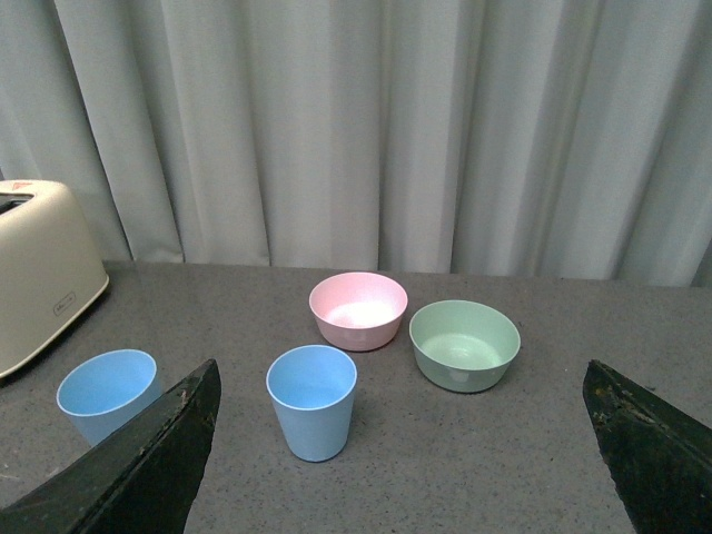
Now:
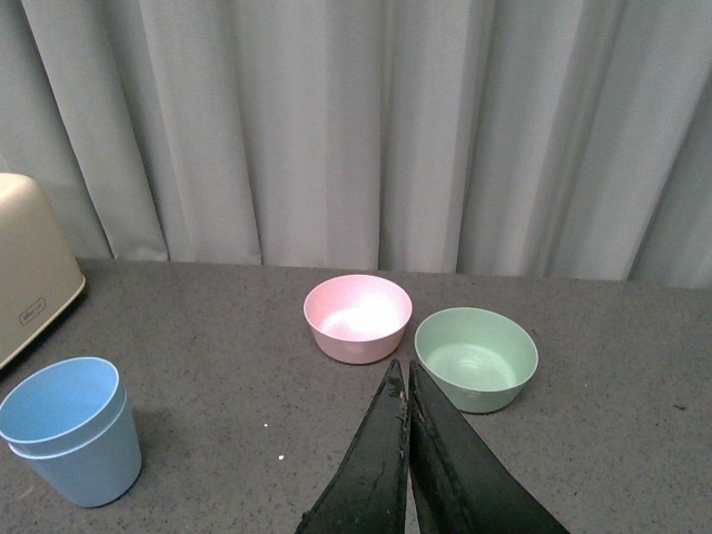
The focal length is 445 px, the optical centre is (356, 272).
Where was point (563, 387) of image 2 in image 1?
[545, 371]
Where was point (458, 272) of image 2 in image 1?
[452, 271]
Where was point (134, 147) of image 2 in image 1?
[155, 157]
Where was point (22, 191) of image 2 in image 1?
[57, 197]
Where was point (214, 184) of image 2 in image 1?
[227, 190]
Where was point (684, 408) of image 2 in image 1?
[654, 389]
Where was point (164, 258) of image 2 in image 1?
[179, 260]
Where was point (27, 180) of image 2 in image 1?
[61, 187]
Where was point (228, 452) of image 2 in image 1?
[242, 424]
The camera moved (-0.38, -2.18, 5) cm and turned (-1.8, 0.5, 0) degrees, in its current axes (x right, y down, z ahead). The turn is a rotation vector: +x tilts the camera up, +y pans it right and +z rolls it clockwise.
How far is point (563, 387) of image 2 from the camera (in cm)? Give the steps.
In image 1: (545, 371)
Lens distortion: small
Without the rotation = (545, 371) rotated by (1.8, -0.5, 0) degrees = (539, 356)
Shift in y = 356 − 387 = -31 px
Pixels from centre = 356 − 272 = 84 px
Depth = (focal length × move down − pixels from centre × move ahead) / shift = (445 × (-2.18) − 84 × 5) / (-31) = (-970.1 − 420) / (-31) = -1390.1 / (-31) = 44.8 cm
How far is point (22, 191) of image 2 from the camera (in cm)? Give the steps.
In image 1: (57, 197)
Lens distortion: small
Without the rotation = (57, 197) rotated by (1.8, -0.5, 0) degrees = (50, 182)
Shift in x = 50 − 22 = 28 px
Pixels from centre = 50 − 356 = -306 px
Depth = (focal length × move right − pixels from centre × move ahead) / shift = (445 × (-0.38) − (-306) × 5) / 28 = (-169.1 − (-1530)) / 28 = 1360.9 / 28 = 48.6 cm
